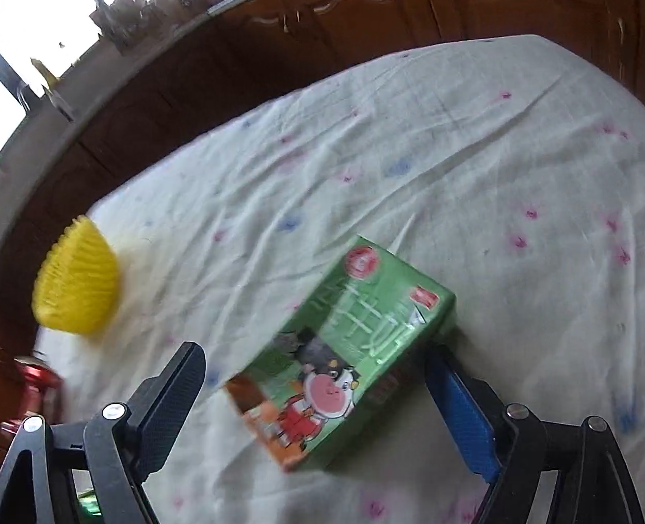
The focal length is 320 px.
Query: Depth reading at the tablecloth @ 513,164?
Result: about 0.143 meters
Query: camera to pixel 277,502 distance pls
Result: about 0.105 meters
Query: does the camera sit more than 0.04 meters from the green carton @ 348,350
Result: yes
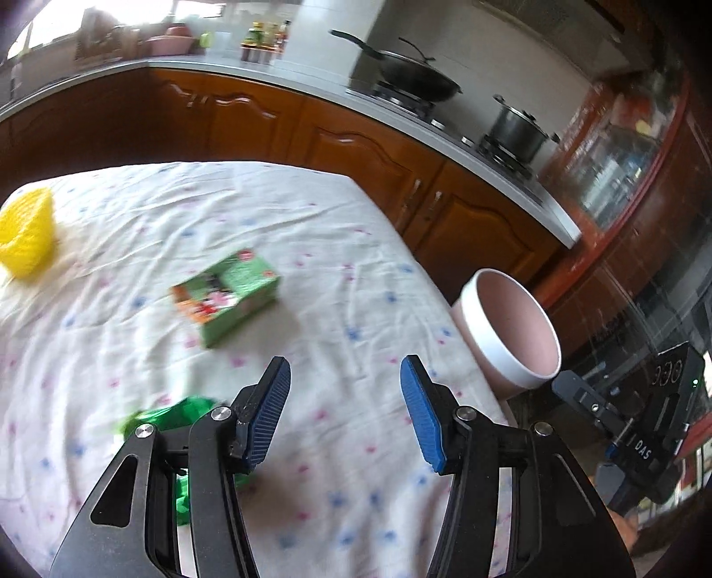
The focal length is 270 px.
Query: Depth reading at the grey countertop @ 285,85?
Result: about 0.646 meters
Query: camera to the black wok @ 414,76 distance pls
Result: about 0.673 meters
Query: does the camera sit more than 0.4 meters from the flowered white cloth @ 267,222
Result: no
